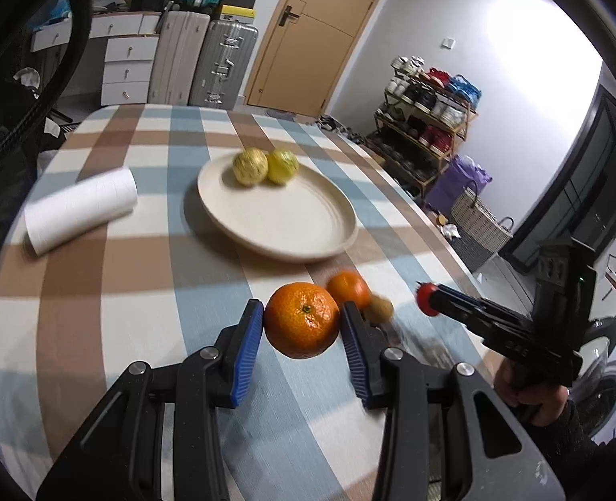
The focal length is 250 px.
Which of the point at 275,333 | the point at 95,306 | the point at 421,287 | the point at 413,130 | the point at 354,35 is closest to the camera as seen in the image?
the point at 275,333

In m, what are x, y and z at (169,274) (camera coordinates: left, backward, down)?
(0.122, -0.193, 0.022)

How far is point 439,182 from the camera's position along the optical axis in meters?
1.40

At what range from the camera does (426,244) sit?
16.57 inches

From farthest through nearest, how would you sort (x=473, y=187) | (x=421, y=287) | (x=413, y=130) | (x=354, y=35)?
(x=354, y=35)
(x=413, y=130)
(x=473, y=187)
(x=421, y=287)

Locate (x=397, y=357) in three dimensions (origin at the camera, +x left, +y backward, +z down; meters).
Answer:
(-0.031, -0.075, 0.037)

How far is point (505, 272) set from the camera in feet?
6.03

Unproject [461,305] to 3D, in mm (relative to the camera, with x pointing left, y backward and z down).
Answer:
(-144, -196, 52)

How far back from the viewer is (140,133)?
319 mm

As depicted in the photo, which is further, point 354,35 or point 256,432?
point 354,35

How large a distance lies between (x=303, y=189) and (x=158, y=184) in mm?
206

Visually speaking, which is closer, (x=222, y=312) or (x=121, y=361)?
(x=121, y=361)

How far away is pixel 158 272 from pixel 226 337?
5.55 inches

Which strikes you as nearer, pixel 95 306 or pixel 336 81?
pixel 95 306

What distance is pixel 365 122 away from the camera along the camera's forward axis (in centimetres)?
214.3

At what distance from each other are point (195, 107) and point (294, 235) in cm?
43.0

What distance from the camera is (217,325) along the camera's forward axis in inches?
7.20

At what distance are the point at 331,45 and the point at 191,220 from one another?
262.9 centimetres

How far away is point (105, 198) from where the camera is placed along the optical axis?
0.17 metres

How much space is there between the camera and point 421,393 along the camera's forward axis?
0.06 metres

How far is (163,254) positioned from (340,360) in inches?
7.44

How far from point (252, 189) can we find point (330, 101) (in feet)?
8.69

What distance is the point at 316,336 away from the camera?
112 mm
